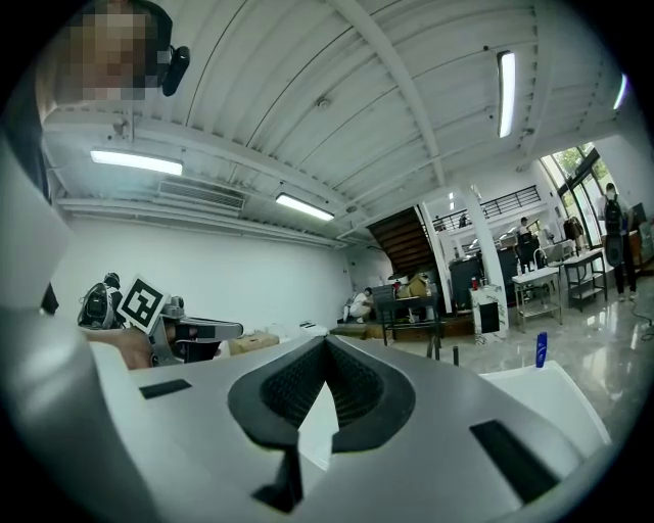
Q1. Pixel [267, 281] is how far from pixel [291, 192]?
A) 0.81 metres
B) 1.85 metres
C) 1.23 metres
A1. B

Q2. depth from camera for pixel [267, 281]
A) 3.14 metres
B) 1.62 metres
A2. A

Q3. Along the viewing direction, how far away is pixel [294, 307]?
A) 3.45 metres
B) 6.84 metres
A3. A

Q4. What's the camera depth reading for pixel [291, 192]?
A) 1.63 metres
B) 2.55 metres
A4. B

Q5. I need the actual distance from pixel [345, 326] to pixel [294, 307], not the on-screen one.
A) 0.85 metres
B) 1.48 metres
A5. B

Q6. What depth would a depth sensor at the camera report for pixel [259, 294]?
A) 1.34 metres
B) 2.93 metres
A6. B

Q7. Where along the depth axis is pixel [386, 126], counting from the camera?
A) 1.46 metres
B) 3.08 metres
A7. A

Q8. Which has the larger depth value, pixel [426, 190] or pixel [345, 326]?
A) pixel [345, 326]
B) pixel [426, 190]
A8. A

